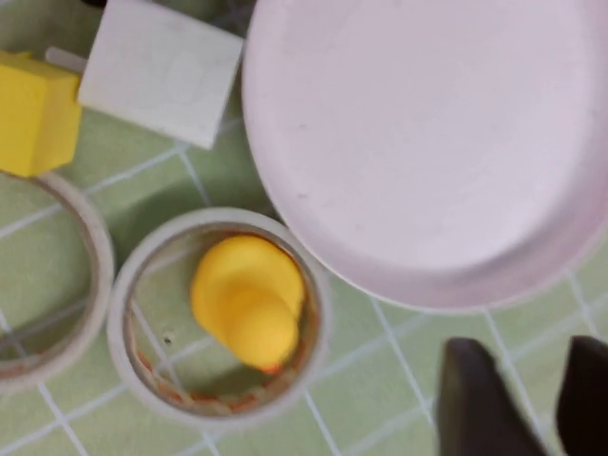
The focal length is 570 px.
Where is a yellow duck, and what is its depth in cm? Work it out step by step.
Pixel: (247, 299)
Endpoints: (217, 339), (289, 256)
Apparent span = sqrt((289 - 217)**2 + (339 - 256)**2) = 110 px
True span ~ 5.0 cm
Depth = focal length * true span / apparent span = 570 * 5.0 / 110 = 25.9 cm
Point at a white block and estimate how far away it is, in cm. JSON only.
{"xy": [162, 71], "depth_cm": 24.6}
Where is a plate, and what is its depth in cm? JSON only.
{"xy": [427, 142], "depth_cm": 28.8}
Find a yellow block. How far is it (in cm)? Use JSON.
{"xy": [33, 114], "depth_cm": 21.0}
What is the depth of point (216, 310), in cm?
25.1
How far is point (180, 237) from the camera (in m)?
0.260
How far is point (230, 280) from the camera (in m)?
0.253
